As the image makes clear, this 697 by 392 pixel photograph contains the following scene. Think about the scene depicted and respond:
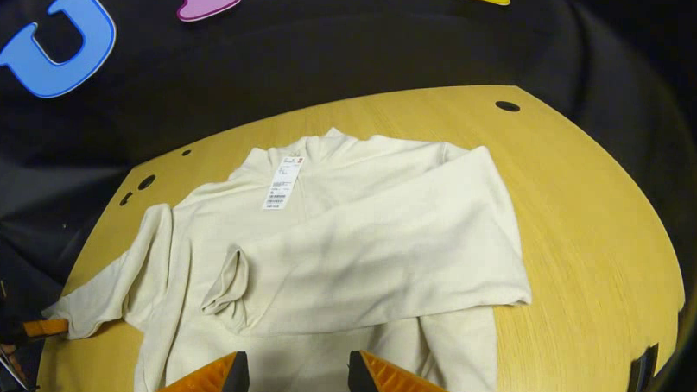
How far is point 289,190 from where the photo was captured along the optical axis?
15.71 inches

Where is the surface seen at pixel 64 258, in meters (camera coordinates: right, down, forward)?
(-0.887, 0.180, 0.504)

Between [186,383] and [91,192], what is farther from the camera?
[91,192]

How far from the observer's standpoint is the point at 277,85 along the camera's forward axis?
1.800 ft

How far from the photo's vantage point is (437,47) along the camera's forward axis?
0.53 metres

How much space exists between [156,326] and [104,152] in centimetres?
58.8

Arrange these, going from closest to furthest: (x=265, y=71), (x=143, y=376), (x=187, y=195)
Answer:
(x=143, y=376) → (x=187, y=195) → (x=265, y=71)

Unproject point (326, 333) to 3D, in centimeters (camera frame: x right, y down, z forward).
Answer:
(-1.6, 13.8, 21.9)

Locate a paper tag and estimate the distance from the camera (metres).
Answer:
(279, 183), 0.415 metres

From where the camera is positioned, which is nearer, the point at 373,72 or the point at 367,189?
the point at 367,189

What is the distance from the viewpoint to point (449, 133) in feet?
1.49

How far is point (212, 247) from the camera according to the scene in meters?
0.34

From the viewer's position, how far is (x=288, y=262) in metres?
0.29

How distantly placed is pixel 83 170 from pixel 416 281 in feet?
2.82

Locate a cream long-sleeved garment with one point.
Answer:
[335, 267]

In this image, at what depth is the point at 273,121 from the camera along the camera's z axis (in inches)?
24.74

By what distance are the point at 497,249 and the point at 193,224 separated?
0.41m

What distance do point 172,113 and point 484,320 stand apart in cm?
69.2

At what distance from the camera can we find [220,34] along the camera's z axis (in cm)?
40.7

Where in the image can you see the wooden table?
[586,206]
